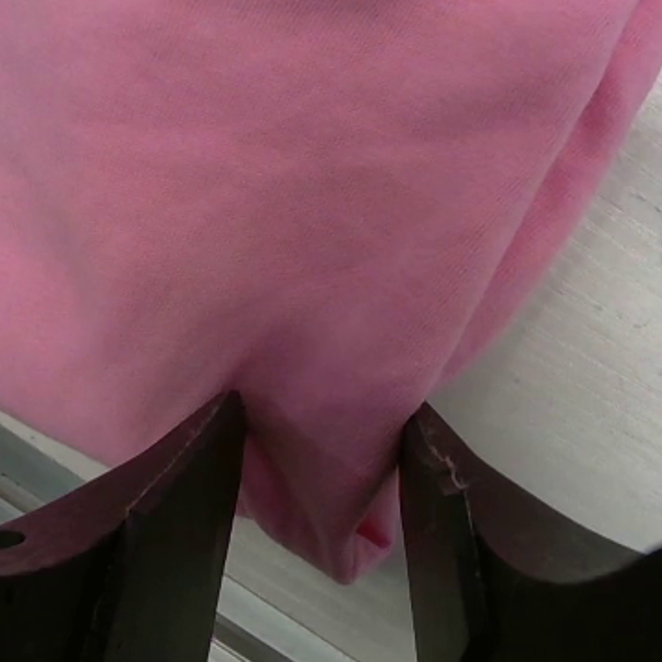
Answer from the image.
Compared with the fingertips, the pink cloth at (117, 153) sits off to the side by 1.4 inches left.
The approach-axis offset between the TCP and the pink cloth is 0.9 inches.
